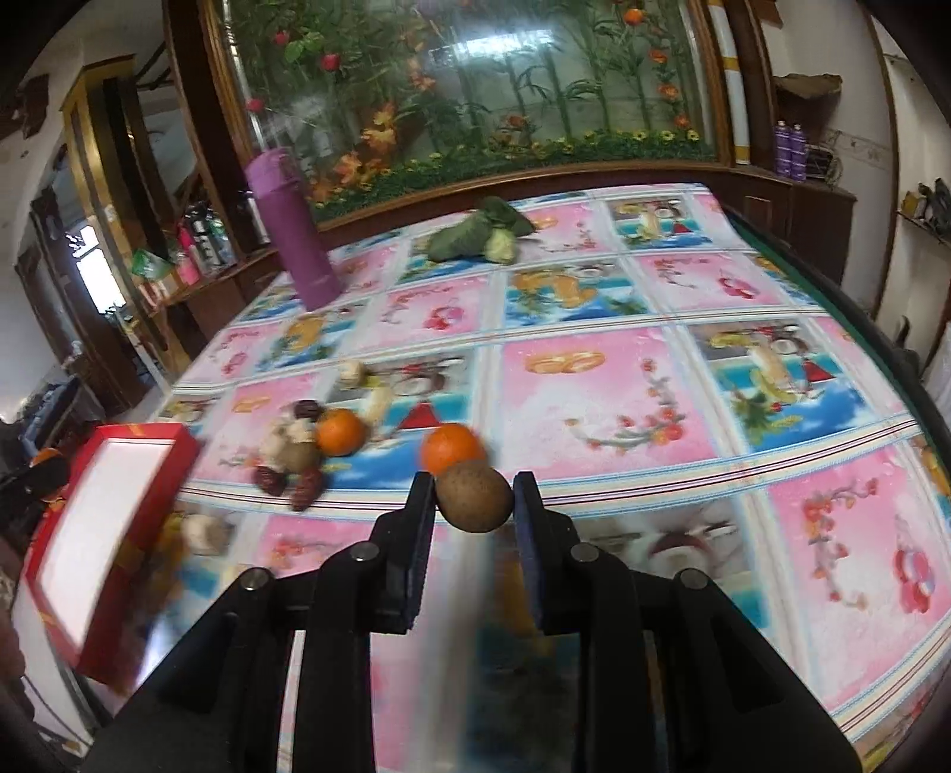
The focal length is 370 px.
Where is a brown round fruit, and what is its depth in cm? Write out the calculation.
Location: (474, 495)
Endpoints: (446, 470), (500, 524)
Size in pixels = √((500 - 446)² + (524 - 470)²) = 76 px
Real size ≈ 2.4 cm
Distance = focal length · real size / size in pixels = 370 · 2.4 / 76 = 11.7 cm
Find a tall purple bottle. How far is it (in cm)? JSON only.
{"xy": [275, 181], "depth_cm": 33.8}
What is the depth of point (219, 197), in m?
1.16
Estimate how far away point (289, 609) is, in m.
0.06
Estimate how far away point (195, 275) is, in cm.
138.9
